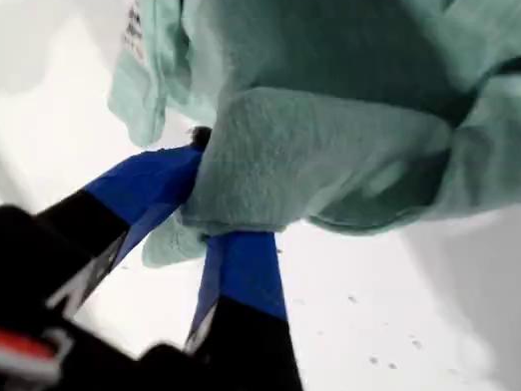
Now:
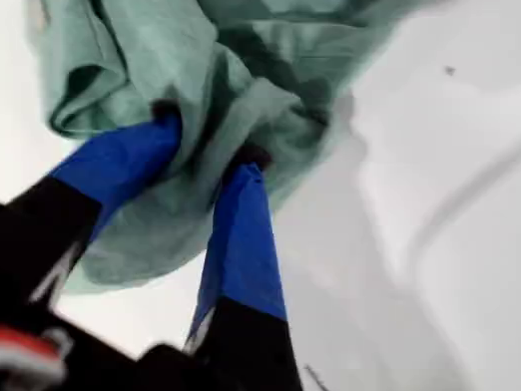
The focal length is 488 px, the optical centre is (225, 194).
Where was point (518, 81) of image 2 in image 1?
out of view
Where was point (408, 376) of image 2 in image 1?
out of view
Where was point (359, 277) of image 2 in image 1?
out of view
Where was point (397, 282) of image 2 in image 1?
out of view
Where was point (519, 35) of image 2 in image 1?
out of view
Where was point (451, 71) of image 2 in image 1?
out of view
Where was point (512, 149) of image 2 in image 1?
out of view
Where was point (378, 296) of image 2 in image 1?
out of view
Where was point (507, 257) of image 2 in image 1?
out of view
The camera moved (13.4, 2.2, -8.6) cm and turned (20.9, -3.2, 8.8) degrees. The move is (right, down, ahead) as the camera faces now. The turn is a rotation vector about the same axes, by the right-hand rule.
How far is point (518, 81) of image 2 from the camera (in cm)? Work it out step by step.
Same point in image 1: out of view, so can't triangulate
Estimated depth ≈ 16.3 cm
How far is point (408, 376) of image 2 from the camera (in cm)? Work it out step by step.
Same point in image 1: out of view, so can't triangulate
Estimated depth ≈ 21.2 cm
